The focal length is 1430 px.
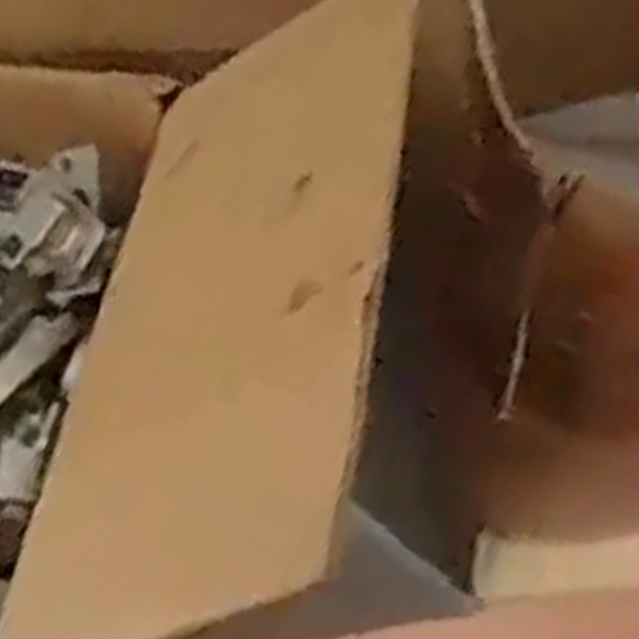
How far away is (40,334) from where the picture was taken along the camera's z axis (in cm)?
54.8

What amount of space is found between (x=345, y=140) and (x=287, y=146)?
1.05 inches

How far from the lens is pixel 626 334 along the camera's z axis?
19.91 inches

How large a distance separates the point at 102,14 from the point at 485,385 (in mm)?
326

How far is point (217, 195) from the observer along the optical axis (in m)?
0.492

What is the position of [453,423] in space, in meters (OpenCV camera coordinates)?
(0.051, 0.039, 0.553)

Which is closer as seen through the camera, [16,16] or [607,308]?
[607,308]

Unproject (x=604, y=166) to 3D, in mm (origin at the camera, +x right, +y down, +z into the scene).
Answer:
(159, -85, 790)

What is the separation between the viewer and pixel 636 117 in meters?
0.812

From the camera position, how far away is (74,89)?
601 millimetres

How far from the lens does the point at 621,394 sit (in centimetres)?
52.4

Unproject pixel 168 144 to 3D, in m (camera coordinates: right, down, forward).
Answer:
(-0.058, -0.067, 0.548)

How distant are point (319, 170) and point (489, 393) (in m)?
0.126

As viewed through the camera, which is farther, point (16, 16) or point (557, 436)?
point (16, 16)

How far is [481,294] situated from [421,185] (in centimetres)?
5.0

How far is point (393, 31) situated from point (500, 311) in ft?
0.377

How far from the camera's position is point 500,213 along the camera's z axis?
485mm

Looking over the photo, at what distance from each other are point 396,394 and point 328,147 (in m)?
0.126

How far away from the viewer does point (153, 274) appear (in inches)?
19.66

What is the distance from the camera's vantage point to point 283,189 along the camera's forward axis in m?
0.469
